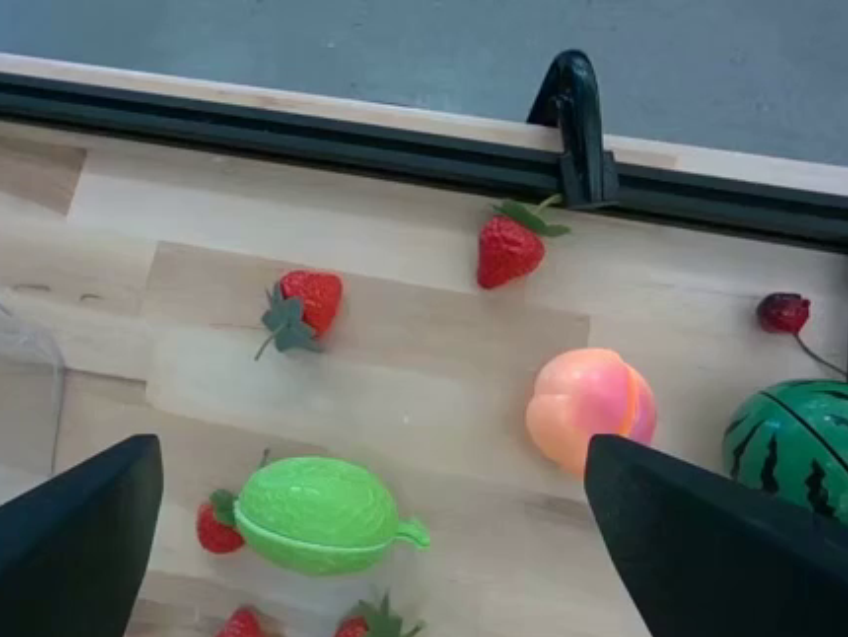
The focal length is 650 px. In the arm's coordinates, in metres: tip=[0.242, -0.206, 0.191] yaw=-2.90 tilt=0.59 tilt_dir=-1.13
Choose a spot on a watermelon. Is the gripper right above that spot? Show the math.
Watermelon: pixel (821, 452)
Where the gripper would land: (411, 483)
Error right in the image ≈ 0.153 m
Error up in the image ≈ 0.010 m
Image right, in the arm's axes = (cos(yaw), sin(yaw)) = (cos(-2.90), sin(-2.90)) = (-0.971, -0.239)
Image up, in the arm's axes = (-sin(yaw), cos(yaw)) = (0.239, -0.971)
Move = error right · image right + error up · image up = 0.153 · (-0.971, -0.239) + 0.010 · (0.239, -0.971) = (-0.146, -0.046) m
Goal = tip + move = (0.242, -0.206) + (-0.146, -0.046) = (0.096, -0.252) m
Distance to move = √((-0.146)² + (-0.046)²) = 0.153 m
Lined up (within 0.02 m)? 0.153 ≥ 0.02, so no
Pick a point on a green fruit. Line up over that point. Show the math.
Green fruit: pixel (316, 517)
Where the gripper would land: (411, 483)
Error right in the image ≈ -0.039 m
Error up in the image ≈ -0.014 m
Image right, in the arm's axes = (cos(yaw), sin(yaw)) = (cos(-2.90), sin(-2.90)) = (-0.971, -0.239)
Image up, in the arm's axes = (-sin(yaw), cos(yaw)) = (0.239, -0.971)
Move = error right · image right + error up · image up = -0.039 · (-0.971, -0.239) + (-0.014) · (0.239, -0.971) = (0.035, 0.023) m
Goal = tip + move = (0.242, -0.206) + (0.035, 0.023) = (0.277, -0.183) m
Distance to move = √(0.035² + 0.023²) = 0.042 m
Lined up before moving (within 0.02 m)? 0.042 ≥ 0.02, so no
